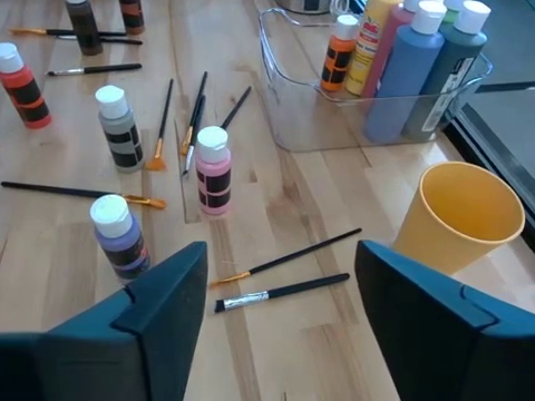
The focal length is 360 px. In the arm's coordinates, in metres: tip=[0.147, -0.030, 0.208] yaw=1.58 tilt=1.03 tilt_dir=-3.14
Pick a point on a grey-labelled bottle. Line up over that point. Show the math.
Grey-labelled bottle: at (117, 121)
Going straight down, the gripper lands at: (263, 397)
Error right in the image: about -0.147 m
Error up in the image: about 0.230 m
Image right, in the arm's axes = (cos(yaw), sin(yaw)) = (cos(1.58), sin(1.58)) = (-0.009, 1.000)
Image up, in the arm's axes = (-sin(yaw), cos(yaw)) = (-1.000, -0.009)
Move = error right * image right + error up * image up = -0.147 * (-0.009, 1.000) + 0.230 * (-1.000, -0.009) = (-0.229, -0.149) m
Goal = tip + move = (0.147, -0.030) + (-0.229, -0.149) = (-0.082, -0.179) m
Length of the move = sqrt((-0.229)^2 + (-0.149)^2) = 0.273 m
Lined up to begin with (within 0.02 m)? 0.273 >= 0.02, so no
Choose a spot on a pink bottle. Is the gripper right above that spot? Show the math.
Pink bottle: at (214, 162)
Going straight down, the gripper lands at: (263, 397)
Error right in the image: about -0.045 m
Error up in the image: about 0.175 m
Image right, in the arm's axes = (cos(yaw), sin(yaw)) = (cos(1.58), sin(1.58)) = (-0.009, 1.000)
Image up, in the arm's axes = (-sin(yaw), cos(yaw)) = (-1.000, -0.009)
Move = error right * image right + error up * image up = -0.045 * (-0.009, 1.000) + 0.175 * (-1.000, -0.009) = (-0.175, -0.047) m
Goal = tip + move = (0.147, -0.030) + (-0.175, -0.047) = (-0.028, -0.077) m
Length of the move = sqrt((-0.175)^2 + (-0.047)^2) = 0.181 m
Lined up (within 0.02 m)? 0.181 >= 0.02, so no
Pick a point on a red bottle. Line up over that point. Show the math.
Red bottle: at (16, 74)
Going straight down, the gripper lands at: (263, 397)
Error right in the image: about -0.275 m
Error up in the image: about 0.301 m
Image right, in the arm's axes = (cos(yaw), sin(yaw)) = (cos(1.58), sin(1.58)) = (-0.009, 1.000)
Image up, in the arm's axes = (-sin(yaw), cos(yaw)) = (-1.000, -0.009)
Move = error right * image right + error up * image up = -0.275 * (-0.009, 1.000) + 0.301 * (-1.000, -0.009) = (-0.299, -0.278) m
Goal = tip + move = (0.147, -0.030) + (-0.299, -0.278) = (-0.152, -0.308) m
Length of the move = sqrt((-0.299)^2 + (-0.278)^2) = 0.408 m
Lined up to begin with (within 0.02 m)? 0.408 >= 0.02, so no
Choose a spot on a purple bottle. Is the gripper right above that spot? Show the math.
Purple bottle: at (117, 230)
Going straight down, the gripper lands at: (263, 397)
Error right in the image: about -0.110 m
Error up in the image: about 0.094 m
Image right, in the arm's axes = (cos(yaw), sin(yaw)) = (cos(1.58), sin(1.58)) = (-0.009, 1.000)
Image up, in the arm's axes = (-sin(yaw), cos(yaw)) = (-1.000, -0.009)
Move = error right * image right + error up * image up = -0.110 * (-0.009, 1.000) + 0.094 * (-1.000, -0.009) = (-0.093, -0.111) m
Goal = tip + move = (0.147, -0.030) + (-0.093, -0.111) = (0.054, -0.141) m
Length of the move = sqrt((-0.093)^2 + (-0.111)^2) = 0.145 m
Lined up (within 0.02 m)? 0.145 >= 0.02, so no
